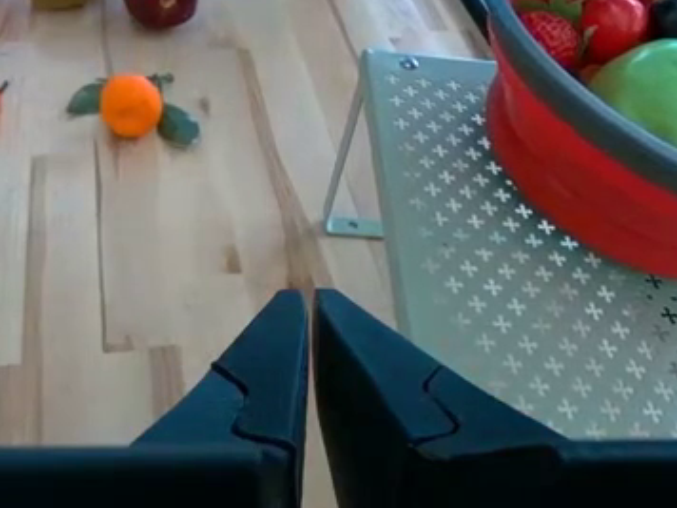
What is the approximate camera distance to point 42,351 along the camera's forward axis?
1.076 ft

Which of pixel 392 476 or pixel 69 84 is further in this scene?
pixel 69 84

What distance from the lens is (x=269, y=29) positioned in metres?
0.53

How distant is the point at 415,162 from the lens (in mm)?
281

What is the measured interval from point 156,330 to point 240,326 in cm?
4.9

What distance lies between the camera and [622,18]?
0.26 meters

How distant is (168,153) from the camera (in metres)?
0.43

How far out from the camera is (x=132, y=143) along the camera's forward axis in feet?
1.40

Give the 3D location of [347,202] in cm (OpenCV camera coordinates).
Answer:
(0.5, -3.6, 43.6)

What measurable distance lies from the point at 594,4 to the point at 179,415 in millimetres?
261

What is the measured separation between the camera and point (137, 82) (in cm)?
40.9

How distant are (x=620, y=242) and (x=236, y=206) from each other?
9.62 inches

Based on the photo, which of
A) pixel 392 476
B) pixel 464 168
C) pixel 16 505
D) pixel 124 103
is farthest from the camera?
pixel 124 103

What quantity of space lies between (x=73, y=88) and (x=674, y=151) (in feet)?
1.32

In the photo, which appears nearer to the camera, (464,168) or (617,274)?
(617,274)

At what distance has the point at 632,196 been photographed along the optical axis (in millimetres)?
214

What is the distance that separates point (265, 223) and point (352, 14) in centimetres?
26.4

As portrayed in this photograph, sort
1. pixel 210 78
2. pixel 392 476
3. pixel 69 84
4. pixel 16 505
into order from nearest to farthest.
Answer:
1. pixel 16 505
2. pixel 392 476
3. pixel 69 84
4. pixel 210 78

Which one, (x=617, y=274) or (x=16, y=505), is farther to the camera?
(x=617, y=274)

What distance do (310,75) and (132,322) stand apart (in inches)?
10.37

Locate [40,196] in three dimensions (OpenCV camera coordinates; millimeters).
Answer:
(-195, -37, 383)

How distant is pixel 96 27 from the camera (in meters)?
0.49

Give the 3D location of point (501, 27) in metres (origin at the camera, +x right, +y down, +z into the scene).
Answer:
(0.056, -0.079, 0.220)
